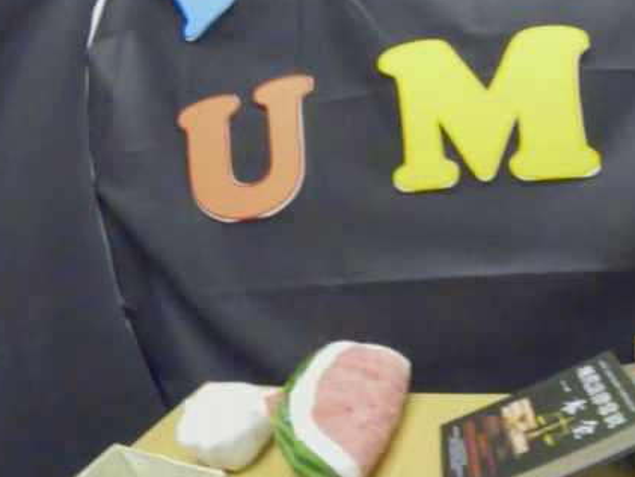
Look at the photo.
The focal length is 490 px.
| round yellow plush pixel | round yellow plush not found |
| the watermelon cushion at (341, 411) z distance from camera (centimeters) | 58.0 |
